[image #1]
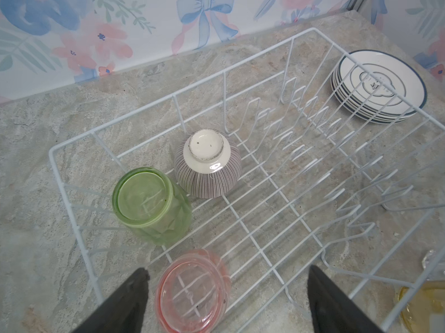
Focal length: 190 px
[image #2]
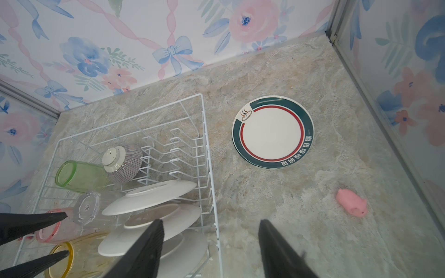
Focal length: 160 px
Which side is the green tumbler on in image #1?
left
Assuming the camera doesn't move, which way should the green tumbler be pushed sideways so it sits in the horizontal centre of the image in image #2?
right
